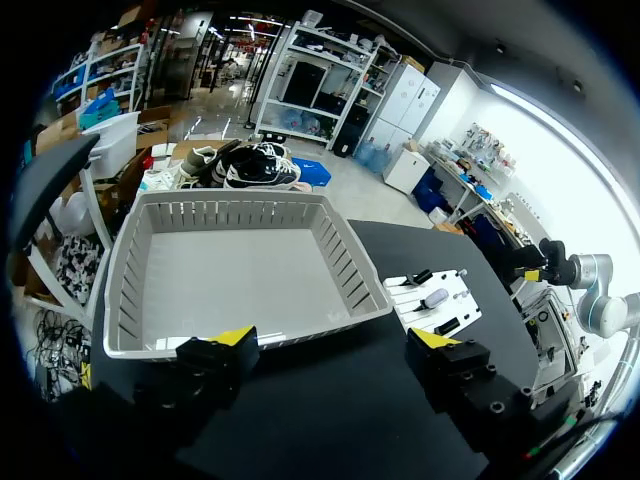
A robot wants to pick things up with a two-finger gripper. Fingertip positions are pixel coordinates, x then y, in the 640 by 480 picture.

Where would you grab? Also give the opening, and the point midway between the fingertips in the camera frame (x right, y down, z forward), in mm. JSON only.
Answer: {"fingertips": [[425, 292], [436, 312]], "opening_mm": 45, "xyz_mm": [185, 98, 368]}

